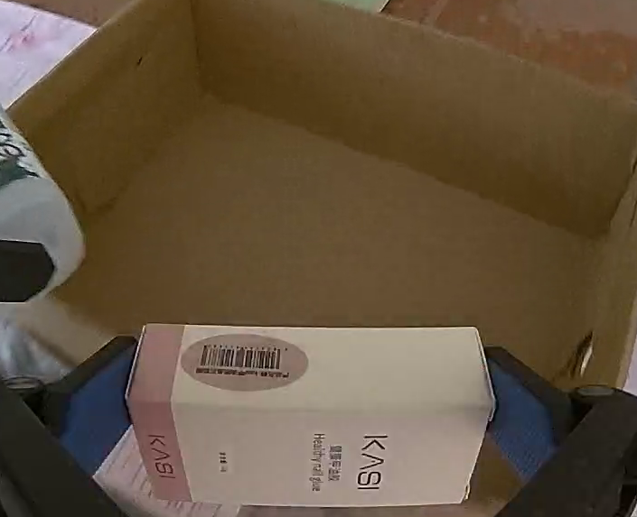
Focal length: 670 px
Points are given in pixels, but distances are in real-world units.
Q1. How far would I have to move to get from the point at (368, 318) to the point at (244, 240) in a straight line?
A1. 3.4 inches

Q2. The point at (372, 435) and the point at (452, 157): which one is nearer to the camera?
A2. the point at (372, 435)

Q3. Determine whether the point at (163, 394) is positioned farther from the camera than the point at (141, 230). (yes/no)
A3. no

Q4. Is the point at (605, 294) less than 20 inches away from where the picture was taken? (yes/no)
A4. yes

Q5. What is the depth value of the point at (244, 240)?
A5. 15.2 inches

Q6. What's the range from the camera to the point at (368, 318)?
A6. 14.1 inches

